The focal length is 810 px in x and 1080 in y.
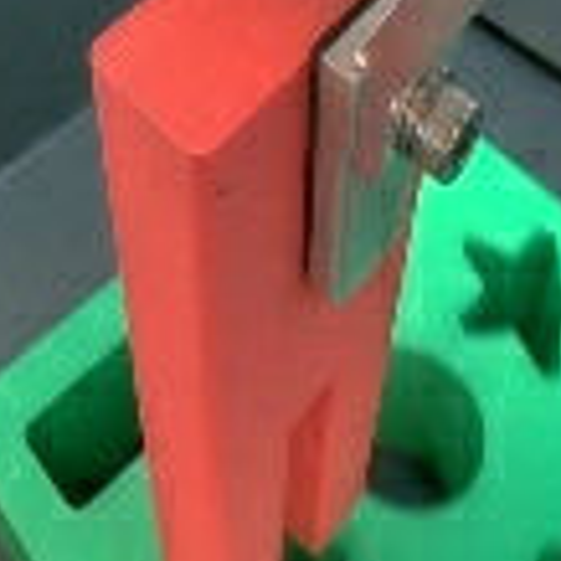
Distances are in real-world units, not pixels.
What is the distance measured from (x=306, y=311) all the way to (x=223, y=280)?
3.0 cm

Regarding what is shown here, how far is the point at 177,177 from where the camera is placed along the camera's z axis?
0.357ft

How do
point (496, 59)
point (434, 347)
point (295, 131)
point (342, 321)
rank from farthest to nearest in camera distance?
point (496, 59)
point (434, 347)
point (342, 321)
point (295, 131)

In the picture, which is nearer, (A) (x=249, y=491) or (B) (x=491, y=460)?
(A) (x=249, y=491)

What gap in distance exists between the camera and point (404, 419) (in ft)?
1.048

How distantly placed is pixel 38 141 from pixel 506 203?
0.780ft

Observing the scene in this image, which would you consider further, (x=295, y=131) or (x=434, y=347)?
(x=434, y=347)

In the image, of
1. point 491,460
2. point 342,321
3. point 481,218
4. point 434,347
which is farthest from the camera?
point 481,218

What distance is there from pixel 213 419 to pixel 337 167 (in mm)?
44

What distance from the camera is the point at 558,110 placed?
450 millimetres

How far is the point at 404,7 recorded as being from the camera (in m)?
0.111

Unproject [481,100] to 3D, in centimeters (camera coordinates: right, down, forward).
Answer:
(11.0, -7.4, 45.3)

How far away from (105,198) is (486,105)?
20.9 cm

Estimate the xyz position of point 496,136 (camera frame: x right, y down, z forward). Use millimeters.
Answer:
(114, -57, 436)

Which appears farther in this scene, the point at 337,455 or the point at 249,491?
the point at 337,455

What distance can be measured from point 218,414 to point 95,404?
6.59 inches

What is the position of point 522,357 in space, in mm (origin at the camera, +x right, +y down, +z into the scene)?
(88, 22, 297)

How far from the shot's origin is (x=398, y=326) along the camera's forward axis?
302 mm

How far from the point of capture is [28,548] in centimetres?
24.9

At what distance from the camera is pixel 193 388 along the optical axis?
13.7 centimetres

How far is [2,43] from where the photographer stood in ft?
1.289

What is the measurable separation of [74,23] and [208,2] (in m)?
0.324

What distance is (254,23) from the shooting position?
11.5cm
